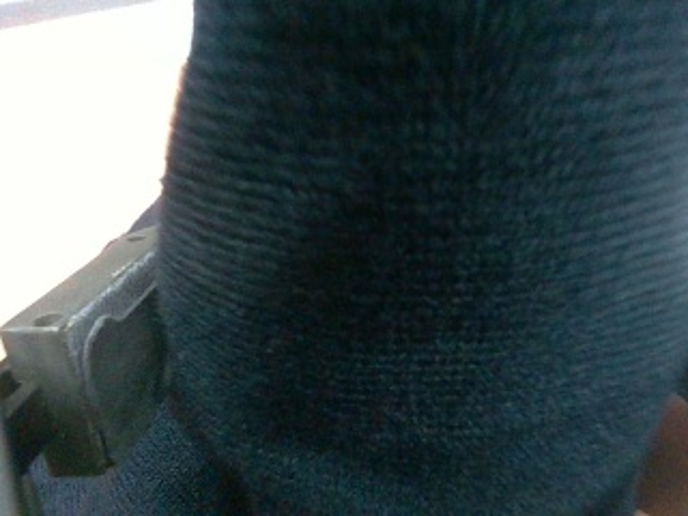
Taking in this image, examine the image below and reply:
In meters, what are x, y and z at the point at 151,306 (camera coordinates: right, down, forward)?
(-0.031, 0.008, 0.078)

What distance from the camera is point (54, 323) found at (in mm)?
63

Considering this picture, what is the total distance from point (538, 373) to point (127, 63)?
0.37 meters

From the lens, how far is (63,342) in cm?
6.3

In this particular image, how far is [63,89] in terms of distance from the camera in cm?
32.6

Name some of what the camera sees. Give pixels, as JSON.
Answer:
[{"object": "cloth", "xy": [439, 216]}]

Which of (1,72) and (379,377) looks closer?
(379,377)

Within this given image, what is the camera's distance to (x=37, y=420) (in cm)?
6.5

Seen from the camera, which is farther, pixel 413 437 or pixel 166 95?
pixel 166 95

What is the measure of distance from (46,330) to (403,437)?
0.05m

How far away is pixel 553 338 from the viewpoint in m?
0.06

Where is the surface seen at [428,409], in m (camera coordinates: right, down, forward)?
(0.011, 0.020, 0.060)

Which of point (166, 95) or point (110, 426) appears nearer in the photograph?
point (110, 426)

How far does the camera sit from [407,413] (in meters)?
0.06

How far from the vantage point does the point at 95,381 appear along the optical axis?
6.7 centimetres

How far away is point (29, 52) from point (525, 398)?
42.0 centimetres

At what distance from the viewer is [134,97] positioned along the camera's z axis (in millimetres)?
319

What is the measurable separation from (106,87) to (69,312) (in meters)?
0.31
